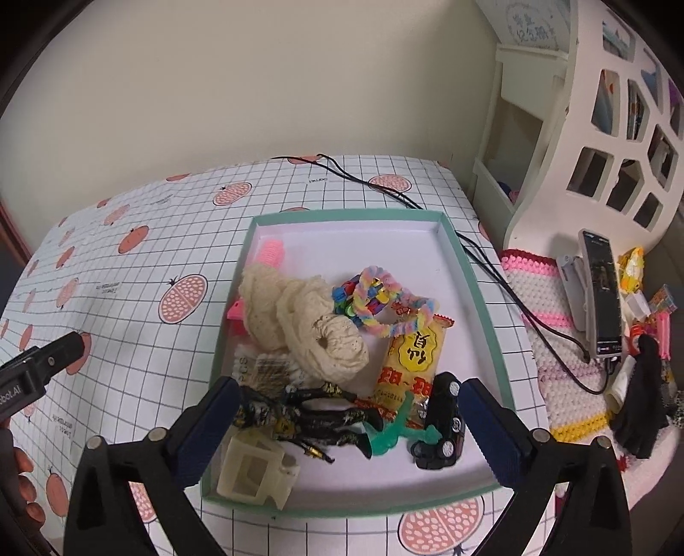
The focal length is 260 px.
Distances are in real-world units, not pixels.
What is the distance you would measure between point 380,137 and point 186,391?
518 millimetres

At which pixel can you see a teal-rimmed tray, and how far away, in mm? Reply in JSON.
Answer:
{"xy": [466, 274], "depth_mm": 240}

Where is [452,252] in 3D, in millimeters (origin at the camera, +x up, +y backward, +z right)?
(53, -265, 115)

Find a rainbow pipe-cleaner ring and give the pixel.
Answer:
(380, 299)

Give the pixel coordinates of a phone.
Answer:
(601, 299)

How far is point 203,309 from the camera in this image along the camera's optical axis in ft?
0.798

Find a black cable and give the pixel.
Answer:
[491, 274]

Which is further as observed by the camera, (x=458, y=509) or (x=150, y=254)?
(x=150, y=254)

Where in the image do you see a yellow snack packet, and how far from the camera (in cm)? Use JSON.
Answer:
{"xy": [412, 355], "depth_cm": 18.4}

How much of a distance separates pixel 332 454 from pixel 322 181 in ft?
1.210

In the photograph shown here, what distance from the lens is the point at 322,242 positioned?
0.290 meters

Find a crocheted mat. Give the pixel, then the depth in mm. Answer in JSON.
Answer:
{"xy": [569, 363], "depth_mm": 208}

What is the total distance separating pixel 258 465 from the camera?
5.22 inches

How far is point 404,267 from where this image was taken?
271mm

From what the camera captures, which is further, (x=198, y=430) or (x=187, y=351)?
(x=187, y=351)

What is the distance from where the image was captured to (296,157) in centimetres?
43.1

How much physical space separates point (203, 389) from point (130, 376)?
0.100m

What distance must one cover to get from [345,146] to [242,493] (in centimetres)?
55.1

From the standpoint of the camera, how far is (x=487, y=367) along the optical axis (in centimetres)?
19.7

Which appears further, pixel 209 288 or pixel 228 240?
pixel 228 240

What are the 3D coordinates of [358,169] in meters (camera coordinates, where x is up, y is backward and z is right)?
(0.223, -0.404, 0.020)

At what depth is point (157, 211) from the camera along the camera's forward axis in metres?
0.365

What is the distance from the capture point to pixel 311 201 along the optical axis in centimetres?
34.7
